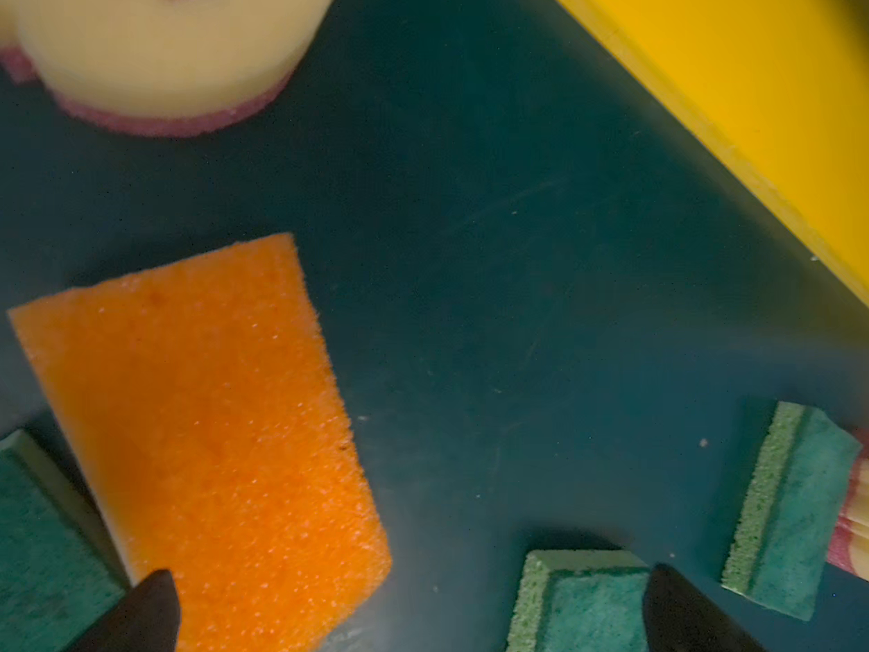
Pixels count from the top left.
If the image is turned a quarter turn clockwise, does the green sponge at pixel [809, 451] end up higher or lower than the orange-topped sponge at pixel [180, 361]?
lower
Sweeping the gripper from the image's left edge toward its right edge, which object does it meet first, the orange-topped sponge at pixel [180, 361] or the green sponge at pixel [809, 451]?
the orange-topped sponge
